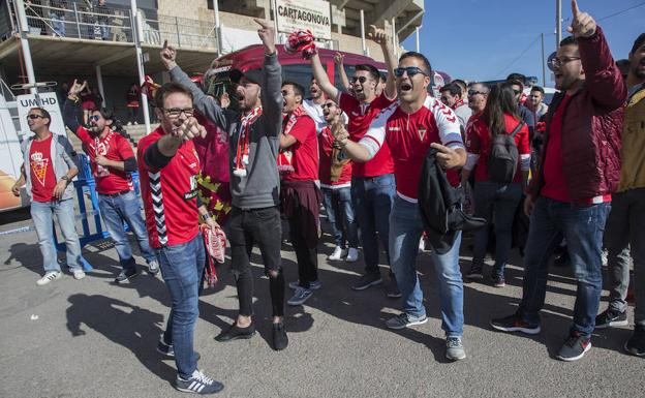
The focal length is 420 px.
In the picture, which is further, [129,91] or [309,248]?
[129,91]

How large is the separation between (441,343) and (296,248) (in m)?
1.61

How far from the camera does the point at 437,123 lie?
2.88 meters

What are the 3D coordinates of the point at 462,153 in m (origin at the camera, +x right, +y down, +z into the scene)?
(0.88, -0.29, 2.62)

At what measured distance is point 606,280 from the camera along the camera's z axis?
13.7 ft

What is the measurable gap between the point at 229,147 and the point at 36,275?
3756 mm

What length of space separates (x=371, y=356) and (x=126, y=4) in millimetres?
21128

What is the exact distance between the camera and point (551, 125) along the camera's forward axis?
3.00m

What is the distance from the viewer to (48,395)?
2.82 m

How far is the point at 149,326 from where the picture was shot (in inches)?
148

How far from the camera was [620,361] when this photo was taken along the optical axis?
2.79 meters

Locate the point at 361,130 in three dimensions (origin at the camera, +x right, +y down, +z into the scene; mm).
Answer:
(393, -692, 4234)

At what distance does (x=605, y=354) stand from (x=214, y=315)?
3.12m

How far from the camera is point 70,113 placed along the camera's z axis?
201 inches

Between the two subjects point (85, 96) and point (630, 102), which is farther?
point (85, 96)

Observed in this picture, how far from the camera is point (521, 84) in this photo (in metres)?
5.34

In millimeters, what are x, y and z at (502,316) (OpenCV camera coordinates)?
(1522, 995, 3521)

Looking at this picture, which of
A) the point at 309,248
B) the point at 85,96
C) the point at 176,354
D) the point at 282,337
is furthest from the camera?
the point at 85,96

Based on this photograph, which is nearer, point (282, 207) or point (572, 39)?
point (572, 39)

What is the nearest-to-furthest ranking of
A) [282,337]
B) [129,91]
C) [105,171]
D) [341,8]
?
[282,337] < [105,171] < [129,91] < [341,8]

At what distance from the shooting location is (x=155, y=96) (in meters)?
2.54

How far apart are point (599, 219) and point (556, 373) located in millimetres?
1042

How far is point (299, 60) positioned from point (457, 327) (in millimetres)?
6721
